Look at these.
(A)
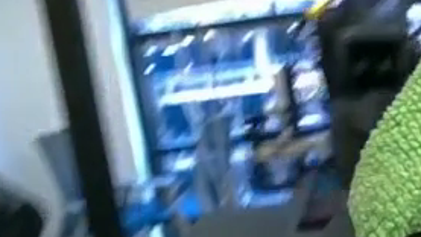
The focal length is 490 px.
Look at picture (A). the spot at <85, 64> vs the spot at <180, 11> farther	The spot at <180, 11>
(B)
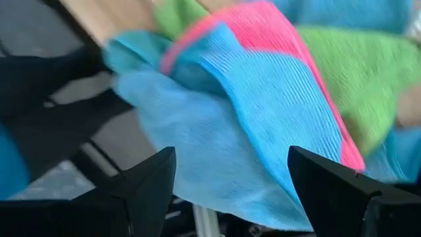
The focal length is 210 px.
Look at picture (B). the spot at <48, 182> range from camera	136 cm
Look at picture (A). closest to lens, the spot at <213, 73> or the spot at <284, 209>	The spot at <284, 209>
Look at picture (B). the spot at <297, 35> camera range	15 cm
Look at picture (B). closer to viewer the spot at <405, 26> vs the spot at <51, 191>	The spot at <405, 26>
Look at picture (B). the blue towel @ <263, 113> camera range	14 cm
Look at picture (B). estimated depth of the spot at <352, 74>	15 cm
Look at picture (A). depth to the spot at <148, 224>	335 cm
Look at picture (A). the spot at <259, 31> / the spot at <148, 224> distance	155 cm
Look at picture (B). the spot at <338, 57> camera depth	15 cm
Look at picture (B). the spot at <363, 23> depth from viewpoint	16 cm
